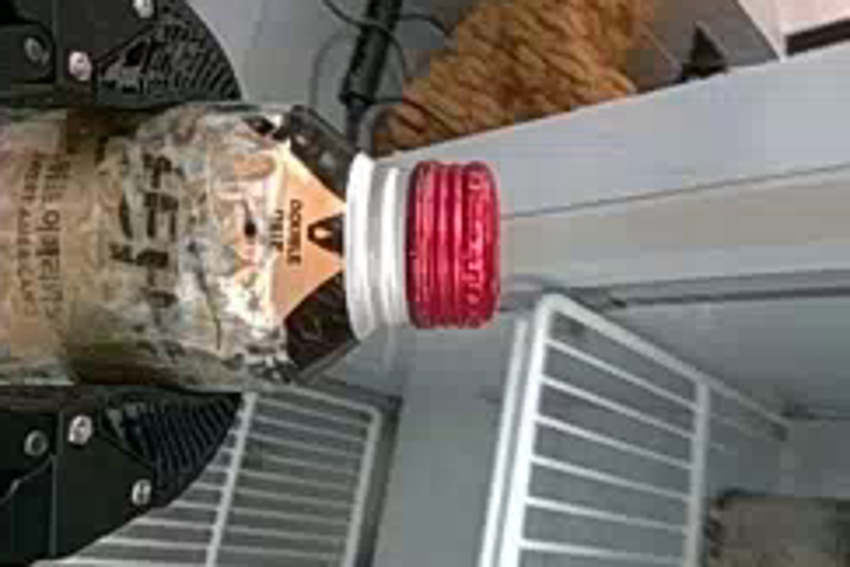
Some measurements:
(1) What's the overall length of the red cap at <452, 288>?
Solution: 28 mm
